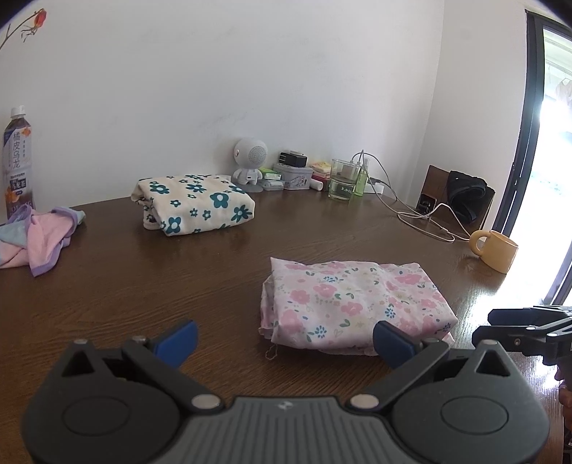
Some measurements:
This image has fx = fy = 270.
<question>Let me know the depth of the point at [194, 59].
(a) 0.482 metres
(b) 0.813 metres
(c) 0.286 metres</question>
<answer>(a) 0.482 metres</answer>
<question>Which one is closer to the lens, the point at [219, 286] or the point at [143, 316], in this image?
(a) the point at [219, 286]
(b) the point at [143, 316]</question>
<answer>(b) the point at [143, 316]</answer>
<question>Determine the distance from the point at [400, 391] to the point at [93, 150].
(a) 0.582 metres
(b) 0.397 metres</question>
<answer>(a) 0.582 metres</answer>
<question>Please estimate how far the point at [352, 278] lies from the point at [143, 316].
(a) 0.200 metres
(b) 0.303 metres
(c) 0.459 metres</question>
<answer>(a) 0.200 metres</answer>
